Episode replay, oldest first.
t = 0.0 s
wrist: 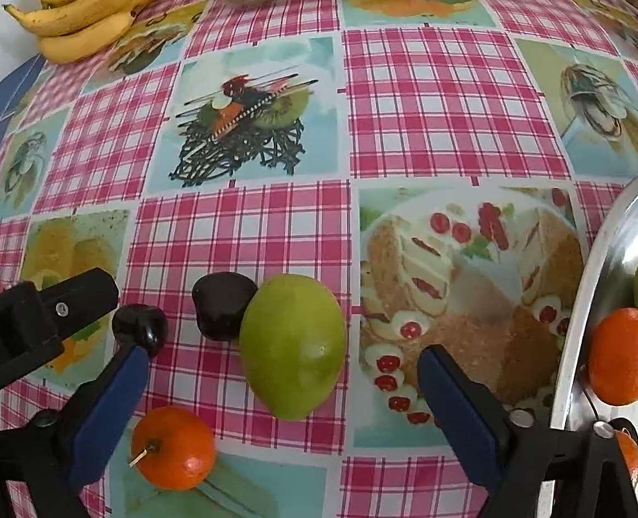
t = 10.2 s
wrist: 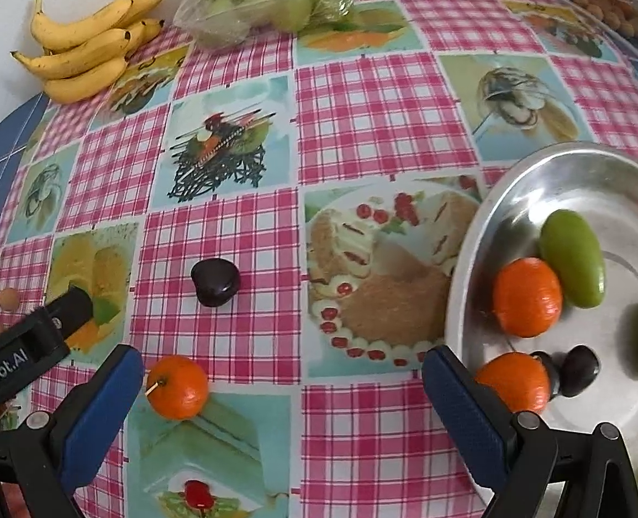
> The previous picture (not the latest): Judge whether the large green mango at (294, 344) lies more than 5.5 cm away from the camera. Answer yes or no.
Yes.
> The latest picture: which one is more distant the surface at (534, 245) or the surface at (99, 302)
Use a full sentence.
Of the two, the surface at (534, 245) and the surface at (99, 302), the farther is the surface at (99, 302).
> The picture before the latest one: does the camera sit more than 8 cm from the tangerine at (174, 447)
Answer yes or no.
Yes.
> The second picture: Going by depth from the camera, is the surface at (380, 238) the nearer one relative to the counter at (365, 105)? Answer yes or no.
Yes.
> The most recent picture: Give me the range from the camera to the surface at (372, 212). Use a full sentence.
The distance from the camera to the surface at (372, 212) is 20.6 cm.
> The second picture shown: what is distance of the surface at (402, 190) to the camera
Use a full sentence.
The surface at (402, 190) appears at a camera distance of 20.7 cm.
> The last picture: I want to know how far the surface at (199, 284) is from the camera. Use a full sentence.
Looking through the camera, the surface at (199, 284) is about 18.7 cm away.
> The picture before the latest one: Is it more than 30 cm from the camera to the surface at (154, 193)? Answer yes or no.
No.
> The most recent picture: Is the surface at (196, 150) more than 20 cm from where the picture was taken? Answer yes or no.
Yes.
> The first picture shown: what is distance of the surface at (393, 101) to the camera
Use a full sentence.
The camera is separated from the surface at (393, 101) by 17.3 cm.
